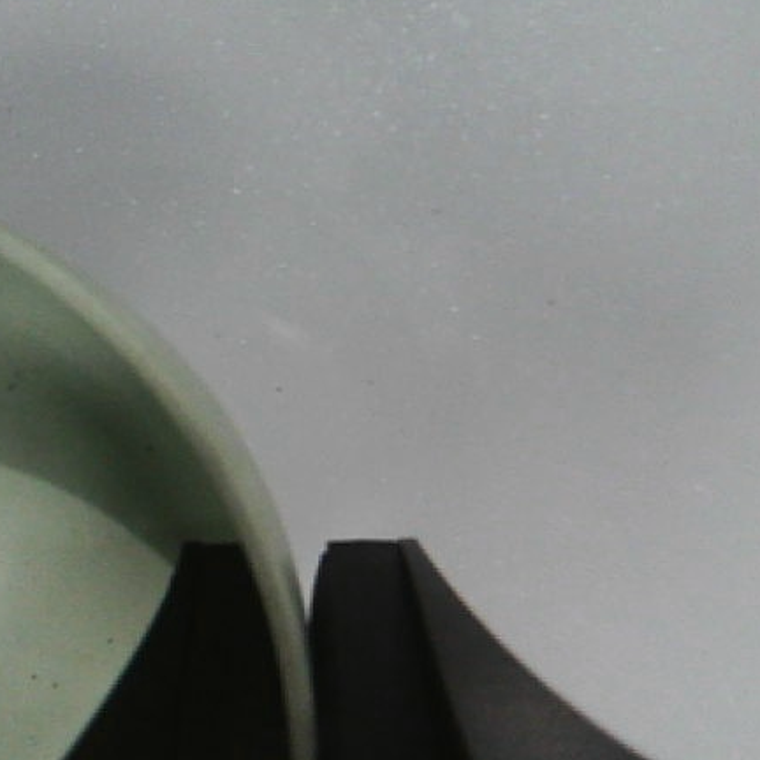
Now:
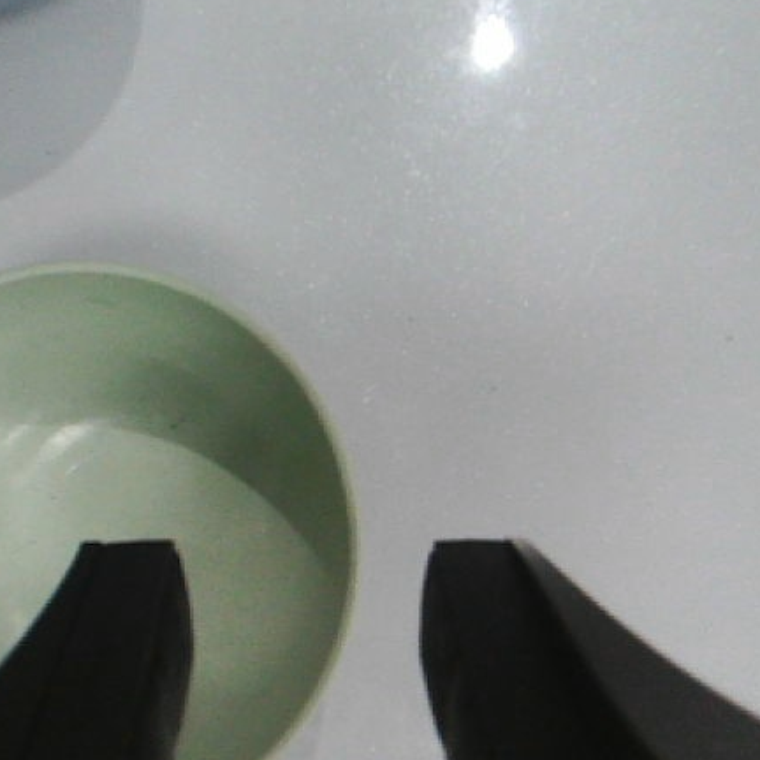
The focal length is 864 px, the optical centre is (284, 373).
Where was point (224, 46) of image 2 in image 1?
out of view
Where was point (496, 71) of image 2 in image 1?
out of view
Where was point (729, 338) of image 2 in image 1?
out of view
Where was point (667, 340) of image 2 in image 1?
out of view
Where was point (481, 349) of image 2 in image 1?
[532, 249]
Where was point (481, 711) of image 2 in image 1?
on the gripper
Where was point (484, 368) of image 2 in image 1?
[537, 276]
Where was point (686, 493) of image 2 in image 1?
out of view
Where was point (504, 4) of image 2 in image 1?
out of view
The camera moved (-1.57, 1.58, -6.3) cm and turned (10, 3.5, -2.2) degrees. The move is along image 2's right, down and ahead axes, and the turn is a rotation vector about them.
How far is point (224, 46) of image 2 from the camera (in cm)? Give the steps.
Same point in image 1: out of view, so can't triangulate
Depth ≈ 28.0 cm
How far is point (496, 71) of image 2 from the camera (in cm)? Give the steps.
Same point in image 1: out of view, so can't triangulate
Depth ≈ 27.3 cm
